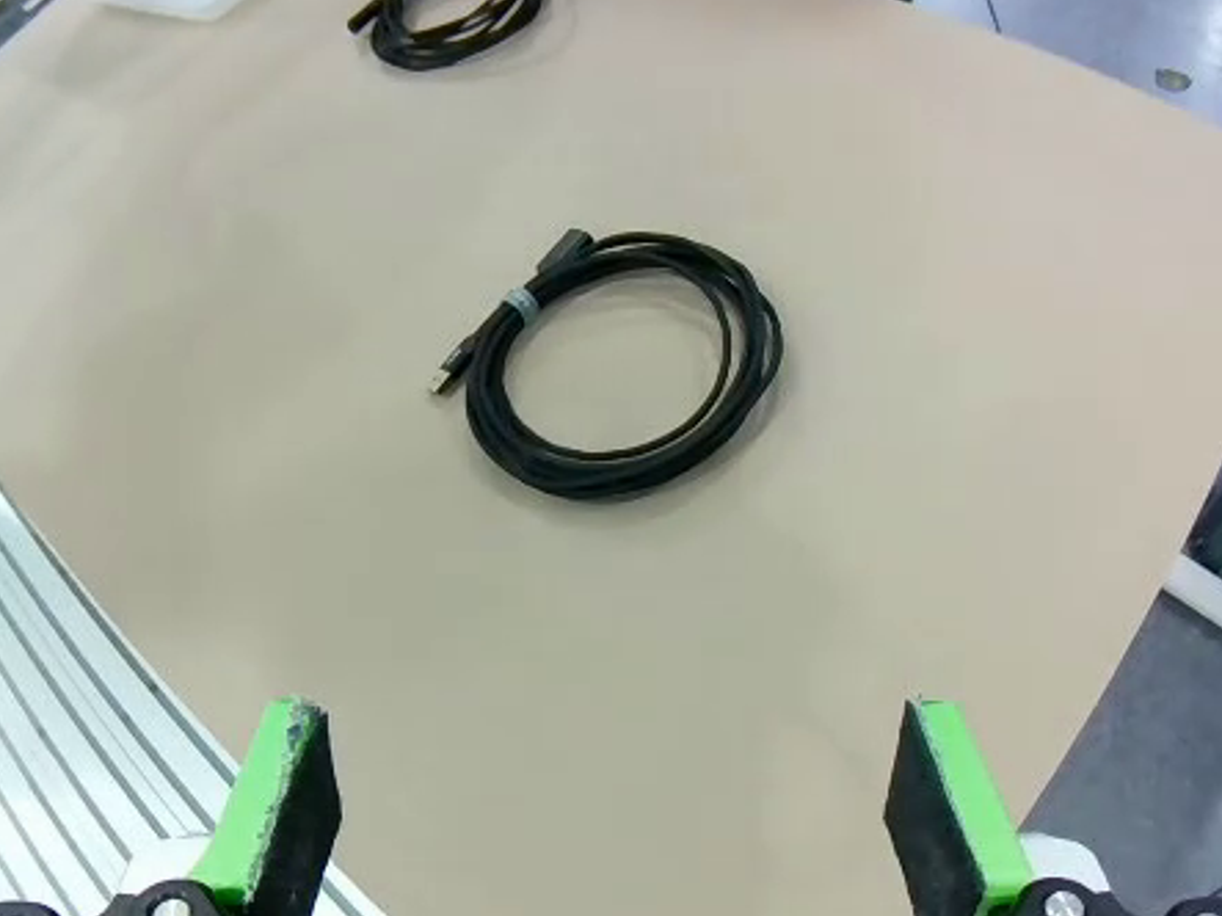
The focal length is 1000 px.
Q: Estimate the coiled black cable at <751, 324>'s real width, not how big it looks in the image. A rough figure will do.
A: About 0.15 meters
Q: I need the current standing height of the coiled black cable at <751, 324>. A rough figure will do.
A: About 0.02 meters
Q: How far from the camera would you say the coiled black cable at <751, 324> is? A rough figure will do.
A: About 0.45 meters
